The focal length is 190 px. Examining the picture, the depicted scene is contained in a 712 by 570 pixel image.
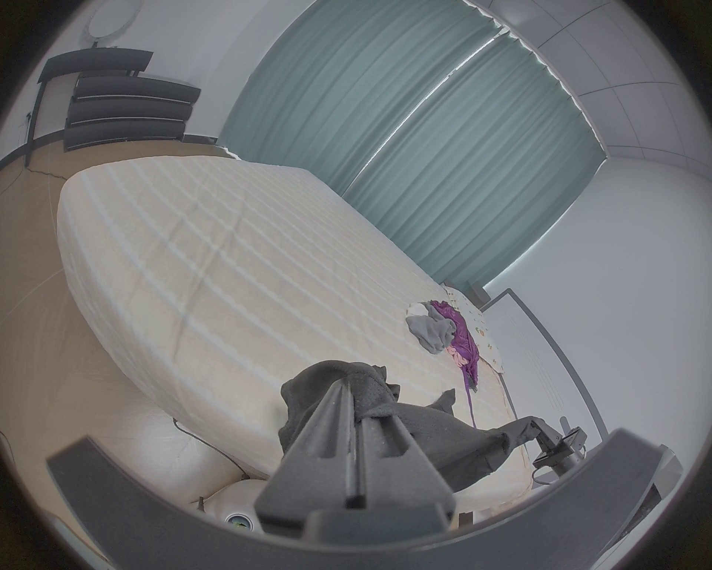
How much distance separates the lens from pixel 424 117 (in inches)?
48.23

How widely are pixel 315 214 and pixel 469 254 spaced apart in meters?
1.586

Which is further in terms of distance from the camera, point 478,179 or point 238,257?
point 478,179

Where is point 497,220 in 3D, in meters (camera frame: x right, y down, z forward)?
(1.340, -0.602, 1.501)

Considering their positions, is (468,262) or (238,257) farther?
(468,262)

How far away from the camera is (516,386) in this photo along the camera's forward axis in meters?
0.895

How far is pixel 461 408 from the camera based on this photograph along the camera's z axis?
0.549 metres

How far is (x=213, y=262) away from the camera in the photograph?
329mm

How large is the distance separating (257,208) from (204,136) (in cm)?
199.4

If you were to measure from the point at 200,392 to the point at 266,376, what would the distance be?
4.00 inches

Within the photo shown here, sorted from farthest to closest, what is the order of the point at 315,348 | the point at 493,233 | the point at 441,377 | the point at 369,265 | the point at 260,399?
the point at 493,233
the point at 369,265
the point at 441,377
the point at 315,348
the point at 260,399

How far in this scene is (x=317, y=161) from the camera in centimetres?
156.4

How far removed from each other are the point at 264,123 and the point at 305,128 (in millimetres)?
482

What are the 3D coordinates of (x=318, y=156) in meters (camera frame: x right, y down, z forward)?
(-0.339, -1.175, 1.541)

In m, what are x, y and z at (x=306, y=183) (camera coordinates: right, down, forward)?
(-0.306, -0.631, 1.097)

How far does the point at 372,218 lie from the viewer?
1724 mm

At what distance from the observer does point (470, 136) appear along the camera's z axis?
47.70 inches

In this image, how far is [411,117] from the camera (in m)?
1.242

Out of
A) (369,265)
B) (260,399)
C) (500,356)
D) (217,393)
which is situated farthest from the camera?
(500,356)

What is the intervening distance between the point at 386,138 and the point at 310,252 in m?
1.438

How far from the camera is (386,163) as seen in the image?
1.477 meters

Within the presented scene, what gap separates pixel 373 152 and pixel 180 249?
1.653 meters

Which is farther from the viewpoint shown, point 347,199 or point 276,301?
point 347,199
